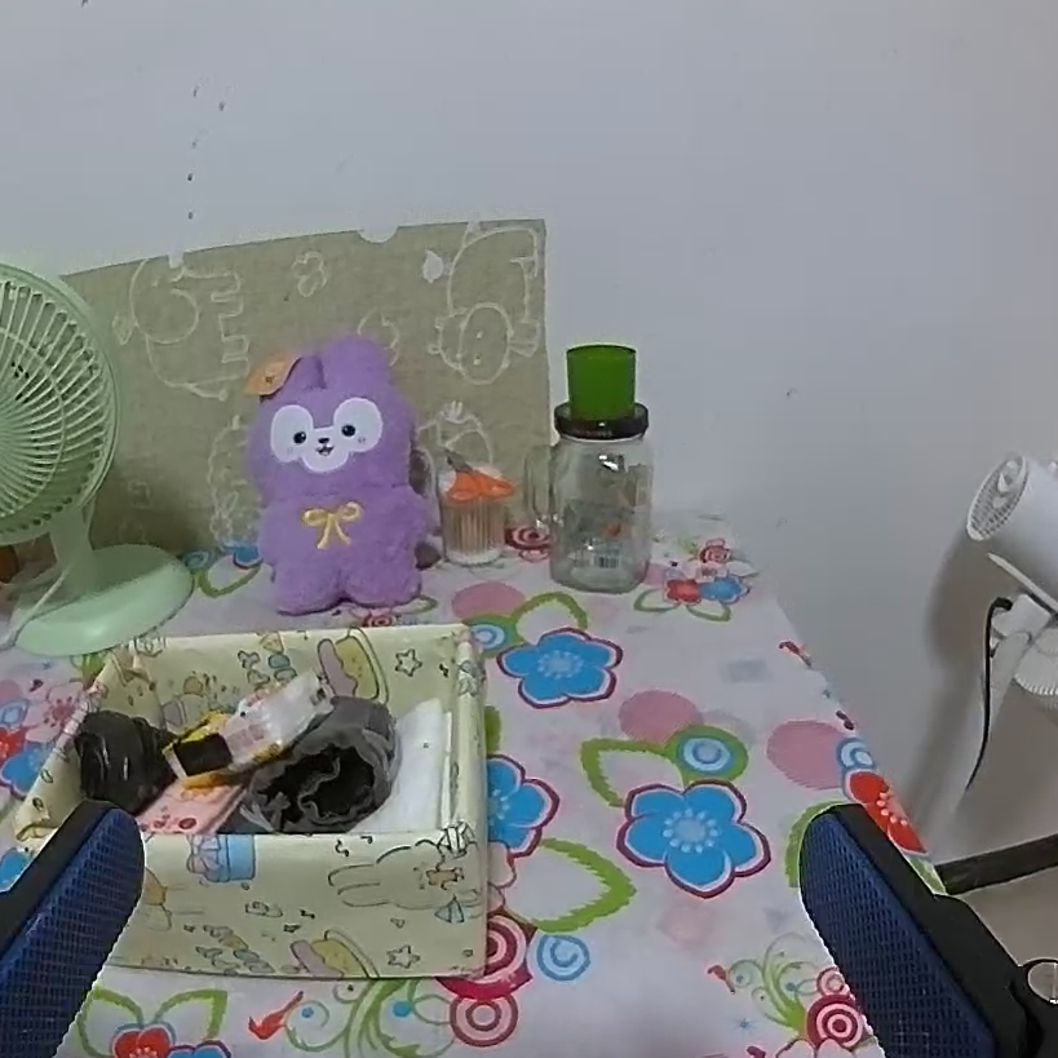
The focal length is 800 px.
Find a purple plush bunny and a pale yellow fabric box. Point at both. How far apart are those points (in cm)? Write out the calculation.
Purple plush bunny: pixel (328, 452), depth ≈ 60.7 cm
Pale yellow fabric box: pixel (314, 907), depth ≈ 29.2 cm
Offset across the image ≈ 23.4 cm
Depth offset = 60.7 - 29.2 = 31.5 cm
Distance = √(offset across the image² + depth offset²) = √(23.4² + 31.5²) = 39.2 cm
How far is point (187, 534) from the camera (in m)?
0.747
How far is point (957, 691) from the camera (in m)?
0.860
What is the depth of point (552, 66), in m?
0.557
